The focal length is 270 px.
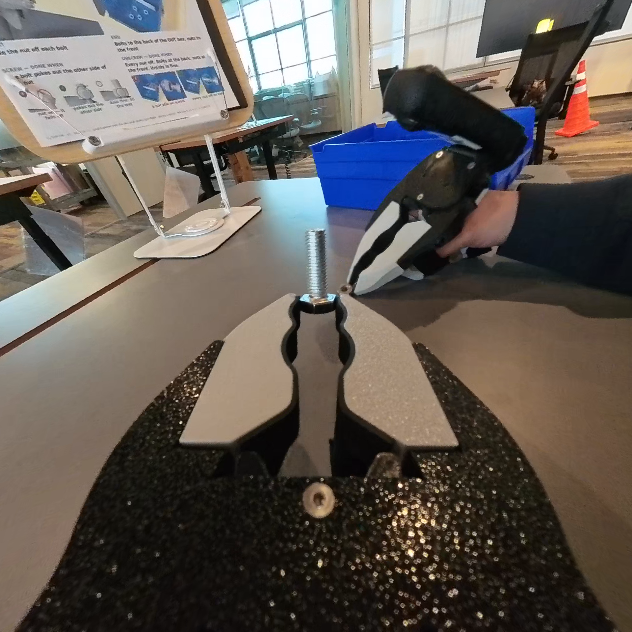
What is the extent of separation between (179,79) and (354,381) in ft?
1.780

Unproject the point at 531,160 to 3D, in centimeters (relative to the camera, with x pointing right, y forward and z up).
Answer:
(126.8, 156.1, 91.3)

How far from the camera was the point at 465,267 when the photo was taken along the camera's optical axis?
0.958 feet

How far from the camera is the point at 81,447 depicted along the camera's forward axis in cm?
19.2

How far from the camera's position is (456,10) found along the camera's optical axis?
14.220ft

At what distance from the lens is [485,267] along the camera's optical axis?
0.939ft

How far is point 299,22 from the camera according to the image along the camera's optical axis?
493.7 cm

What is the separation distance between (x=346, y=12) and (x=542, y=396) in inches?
269.01

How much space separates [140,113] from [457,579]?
551 mm

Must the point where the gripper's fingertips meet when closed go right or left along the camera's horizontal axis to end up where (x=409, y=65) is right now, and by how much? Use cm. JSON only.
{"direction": "right", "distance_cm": 172.5}

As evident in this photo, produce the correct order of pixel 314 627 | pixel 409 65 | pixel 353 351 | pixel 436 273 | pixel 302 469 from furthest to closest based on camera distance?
1. pixel 409 65
2. pixel 436 273
3. pixel 302 469
4. pixel 353 351
5. pixel 314 627

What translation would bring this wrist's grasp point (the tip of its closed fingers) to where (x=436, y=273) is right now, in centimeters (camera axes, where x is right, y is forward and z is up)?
(13.2, 14.7, 3.8)

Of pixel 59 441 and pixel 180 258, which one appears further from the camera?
pixel 180 258

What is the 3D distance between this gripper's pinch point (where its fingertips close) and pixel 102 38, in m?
0.501

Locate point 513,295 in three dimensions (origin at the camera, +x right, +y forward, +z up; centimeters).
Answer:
(18.3, 24.6, 1.9)

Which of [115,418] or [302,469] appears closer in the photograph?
[302,469]

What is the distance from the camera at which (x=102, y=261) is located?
0.475 m

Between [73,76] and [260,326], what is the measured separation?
0.489 metres

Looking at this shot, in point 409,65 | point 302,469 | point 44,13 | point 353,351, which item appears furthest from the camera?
point 409,65

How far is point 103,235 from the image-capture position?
3.093 m

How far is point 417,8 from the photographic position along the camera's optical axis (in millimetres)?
4524

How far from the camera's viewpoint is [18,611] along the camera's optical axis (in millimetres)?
128

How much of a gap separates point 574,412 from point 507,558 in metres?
0.171

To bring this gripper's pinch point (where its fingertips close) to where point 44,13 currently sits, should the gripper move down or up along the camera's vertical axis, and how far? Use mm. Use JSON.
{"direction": "up", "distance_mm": 356}

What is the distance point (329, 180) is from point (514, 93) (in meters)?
3.970

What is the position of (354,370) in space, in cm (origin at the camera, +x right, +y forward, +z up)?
(1.2, 8.3, -1.7)

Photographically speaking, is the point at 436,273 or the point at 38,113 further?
the point at 38,113
